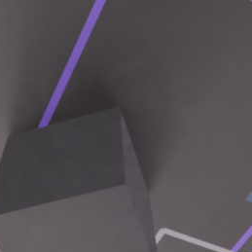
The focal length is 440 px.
### Please report the distance between the lens and the spot at (x=129, y=167). Round it. Say it as you would aloud.
Sixteen centimetres

### Please report the distance between the lens and the spot at (x=147, y=3). Round it. Say it as you would aloud.
Sixteen centimetres

### Please report the distance between the lens and the cube located at (x=74, y=211). Round it. Say it as you would aloud.
Fifteen centimetres

### Please report the distance between the lens and the spot at (x=120, y=155). Round it. Say it as you would aloud.
Sixteen centimetres

